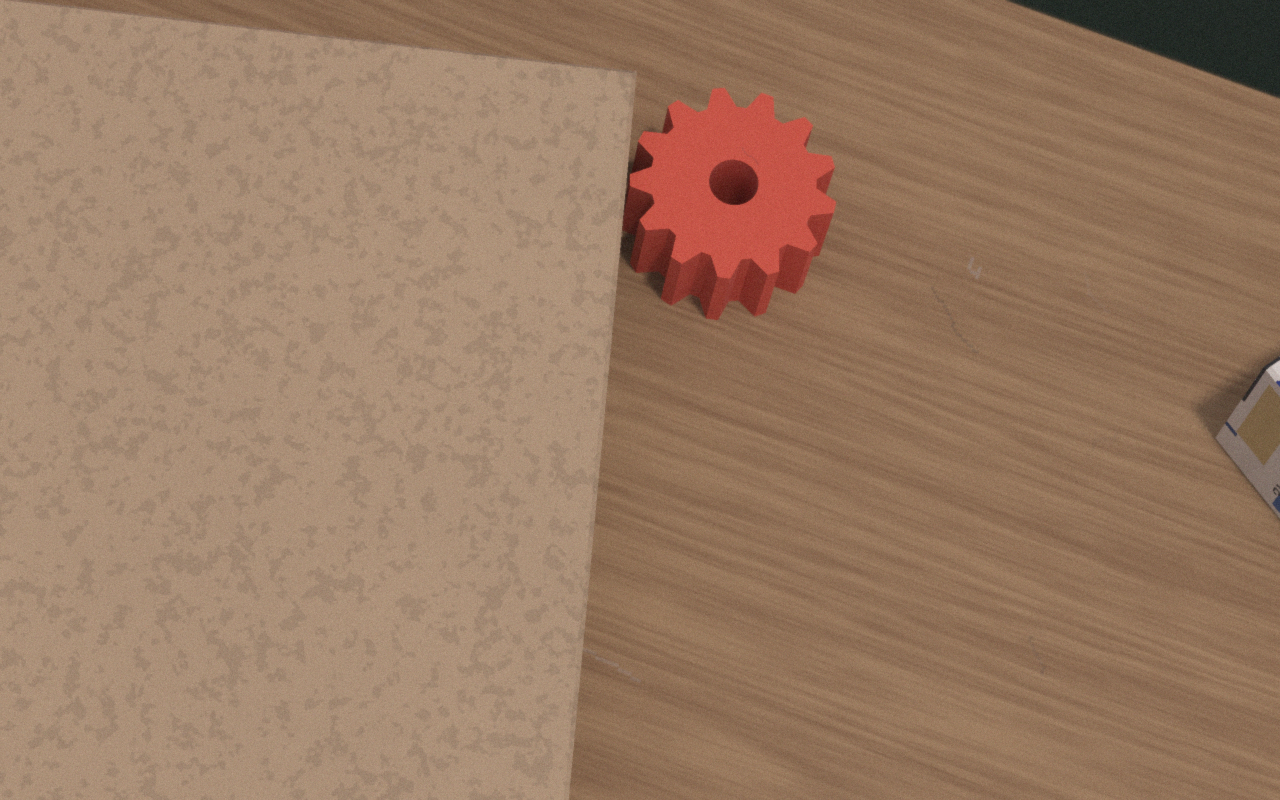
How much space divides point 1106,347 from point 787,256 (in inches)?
2.31

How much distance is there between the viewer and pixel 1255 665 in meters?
0.62

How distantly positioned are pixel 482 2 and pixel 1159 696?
0.547 ft

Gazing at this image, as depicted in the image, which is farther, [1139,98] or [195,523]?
[1139,98]

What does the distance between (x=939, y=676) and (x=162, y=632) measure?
12.8 cm

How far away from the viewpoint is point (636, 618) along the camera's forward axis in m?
0.61

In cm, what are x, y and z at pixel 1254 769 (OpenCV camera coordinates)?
(10.1, 6.1, 61.1)

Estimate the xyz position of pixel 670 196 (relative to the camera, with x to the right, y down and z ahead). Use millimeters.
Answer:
(5, -34, 618)

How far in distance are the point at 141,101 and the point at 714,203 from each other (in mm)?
96

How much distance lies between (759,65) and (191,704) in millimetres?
157

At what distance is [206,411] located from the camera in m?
0.59

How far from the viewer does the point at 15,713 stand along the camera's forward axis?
57.1 cm

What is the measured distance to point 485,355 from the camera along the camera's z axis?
1.965ft

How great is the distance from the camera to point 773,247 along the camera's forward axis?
2.023 feet

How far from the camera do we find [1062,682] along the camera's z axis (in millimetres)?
614

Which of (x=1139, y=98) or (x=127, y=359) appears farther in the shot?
(x=1139, y=98)

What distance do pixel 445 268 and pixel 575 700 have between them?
2.96 inches

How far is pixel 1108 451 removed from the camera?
0.63 m

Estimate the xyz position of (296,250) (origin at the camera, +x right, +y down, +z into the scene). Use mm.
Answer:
(-56, -24, 602)

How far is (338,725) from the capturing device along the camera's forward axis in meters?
0.57
